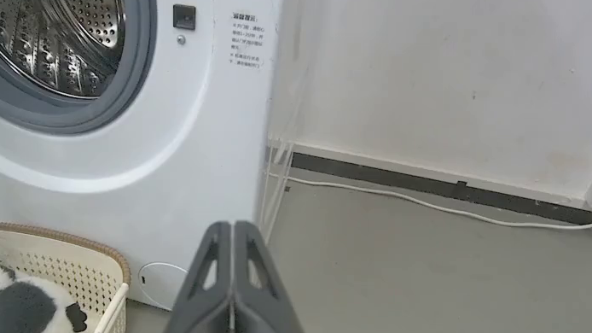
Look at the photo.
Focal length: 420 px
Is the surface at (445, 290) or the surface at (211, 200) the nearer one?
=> surface at (211, 200)
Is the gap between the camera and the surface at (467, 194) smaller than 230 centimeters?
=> yes
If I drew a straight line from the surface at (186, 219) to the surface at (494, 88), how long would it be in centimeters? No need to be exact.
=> 70
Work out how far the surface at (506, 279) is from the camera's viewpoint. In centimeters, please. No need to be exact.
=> 87
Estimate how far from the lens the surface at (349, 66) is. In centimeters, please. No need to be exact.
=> 93
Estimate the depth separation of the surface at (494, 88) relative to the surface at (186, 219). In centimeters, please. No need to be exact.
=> 40
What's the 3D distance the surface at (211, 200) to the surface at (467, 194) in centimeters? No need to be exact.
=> 73
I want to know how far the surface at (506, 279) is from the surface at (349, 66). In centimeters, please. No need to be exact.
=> 52
